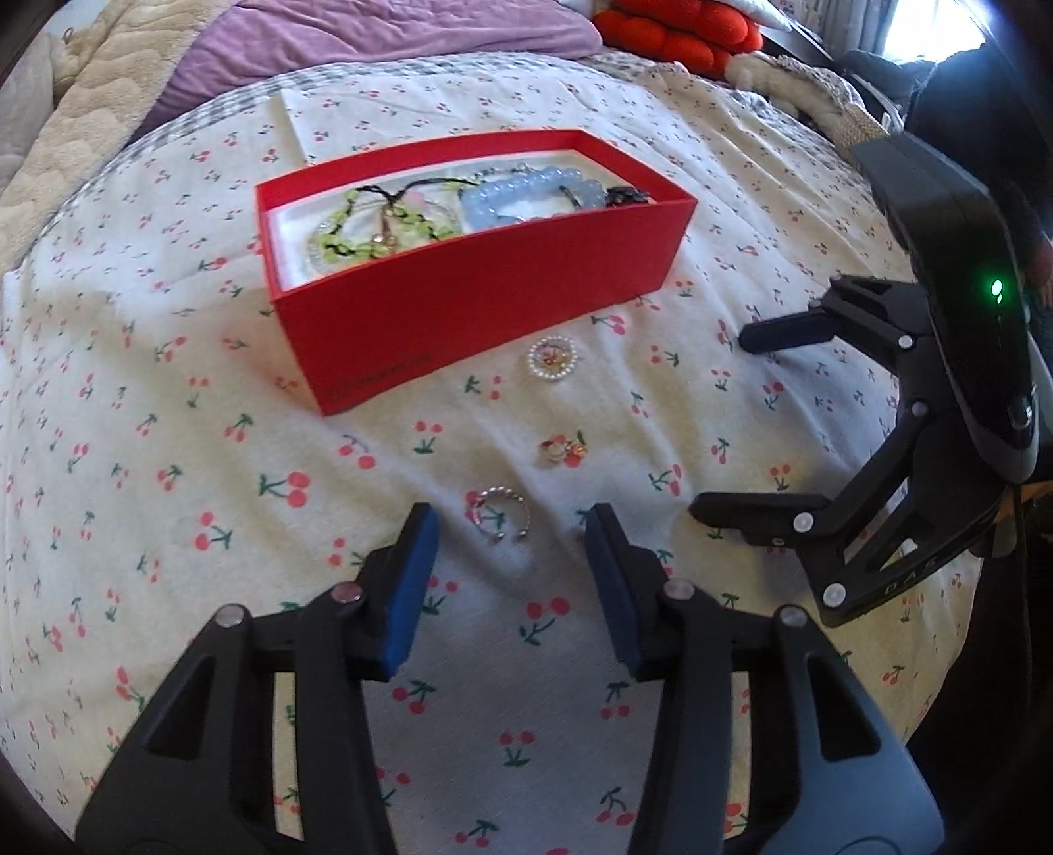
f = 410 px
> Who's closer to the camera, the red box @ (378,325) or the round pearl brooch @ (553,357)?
red box
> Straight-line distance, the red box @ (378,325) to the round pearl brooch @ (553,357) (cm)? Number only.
7.2
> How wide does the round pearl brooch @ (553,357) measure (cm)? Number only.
2.1
